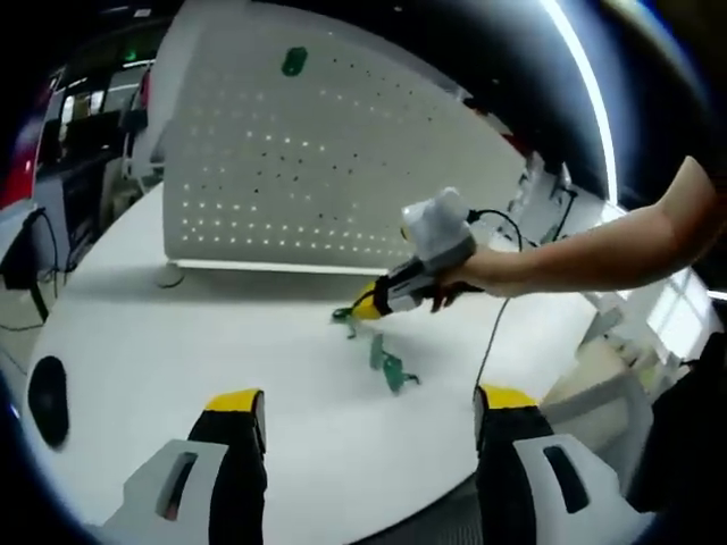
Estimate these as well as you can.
The depth of the surface at column 297, row 421 is 186 mm.
The white table at column 172, row 341 lies at a distance from the surface at column 544, row 202 of about 5499 mm.
The camera sees the white table at column 172, row 341 at a depth of 195 mm.
Between the white perforated mounting plate at column 307, row 148 and the surface at column 544, row 202, the greater distance from the camera belongs to the surface at column 544, row 202.
Of the two, the surface at column 416, row 229 and the surface at column 353, row 358, the farther is the surface at column 353, row 358.
From the lens, the surface at column 303, row 119 is about 262 mm away.
